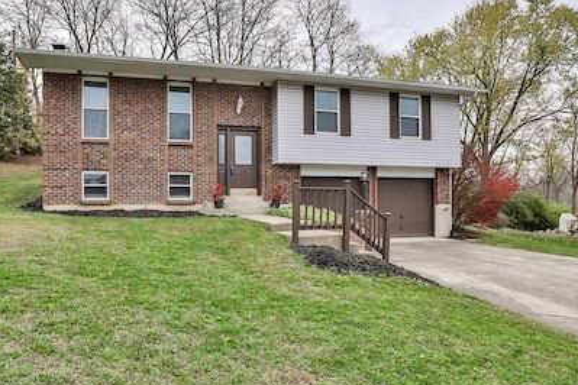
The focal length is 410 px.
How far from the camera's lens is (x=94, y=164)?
1024 cm

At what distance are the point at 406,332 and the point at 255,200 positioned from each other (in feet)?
25.8

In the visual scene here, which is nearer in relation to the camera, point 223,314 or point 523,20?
point 223,314

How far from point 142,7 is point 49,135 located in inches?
560

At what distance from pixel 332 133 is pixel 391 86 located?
7.58 ft

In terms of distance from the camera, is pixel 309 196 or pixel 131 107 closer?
pixel 309 196

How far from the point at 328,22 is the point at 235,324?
23196mm

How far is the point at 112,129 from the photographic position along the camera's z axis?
34.1 feet

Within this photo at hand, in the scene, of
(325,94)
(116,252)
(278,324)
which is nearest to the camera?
(278,324)

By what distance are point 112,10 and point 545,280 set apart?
22.3 meters

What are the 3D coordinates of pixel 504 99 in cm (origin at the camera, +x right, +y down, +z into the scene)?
(970, -421, 2042)

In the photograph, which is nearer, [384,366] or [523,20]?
[384,366]

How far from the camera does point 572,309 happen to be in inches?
218

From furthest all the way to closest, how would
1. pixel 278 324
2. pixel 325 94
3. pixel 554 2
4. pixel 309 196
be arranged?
pixel 554 2, pixel 325 94, pixel 309 196, pixel 278 324

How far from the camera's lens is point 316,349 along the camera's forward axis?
3.20m

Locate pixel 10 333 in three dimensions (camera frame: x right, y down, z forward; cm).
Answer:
(-205, 104, 277)

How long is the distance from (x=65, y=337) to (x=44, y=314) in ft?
1.61

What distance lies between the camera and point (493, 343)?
378cm

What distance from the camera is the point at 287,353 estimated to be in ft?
10.1

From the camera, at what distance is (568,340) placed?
4.21 m

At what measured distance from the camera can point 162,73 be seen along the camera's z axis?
423 inches

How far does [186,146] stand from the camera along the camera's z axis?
11.1m

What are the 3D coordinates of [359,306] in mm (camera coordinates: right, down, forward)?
(707, 1178, 4293)
